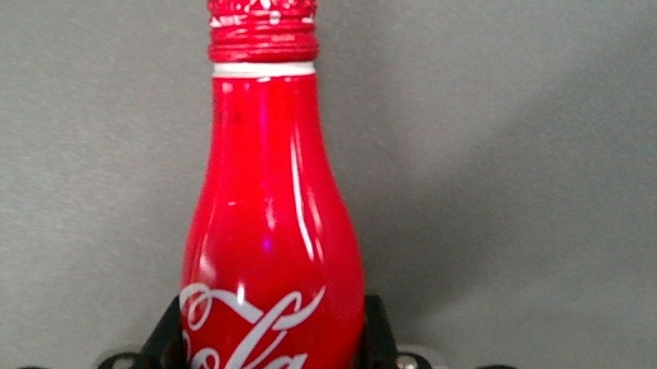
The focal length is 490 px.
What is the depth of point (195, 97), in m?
0.156
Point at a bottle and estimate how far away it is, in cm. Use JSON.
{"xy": [272, 283], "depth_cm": 11.0}
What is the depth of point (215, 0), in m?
0.114
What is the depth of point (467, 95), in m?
0.150
